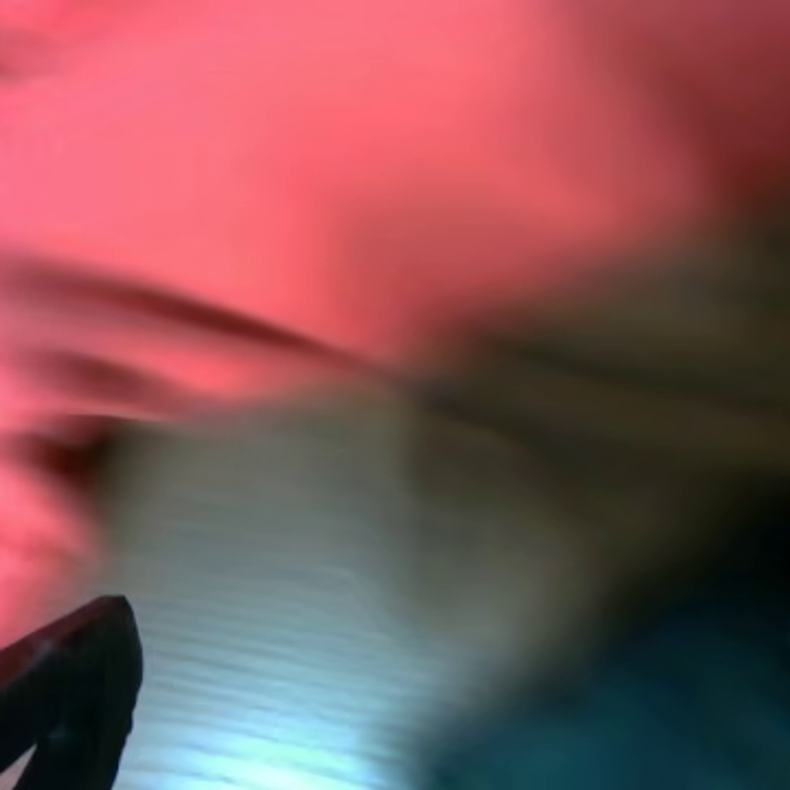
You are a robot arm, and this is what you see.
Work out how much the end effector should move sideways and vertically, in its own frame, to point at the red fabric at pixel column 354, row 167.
It's 35 mm to the left and 47 mm up.
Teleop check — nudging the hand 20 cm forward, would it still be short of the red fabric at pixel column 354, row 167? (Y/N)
N
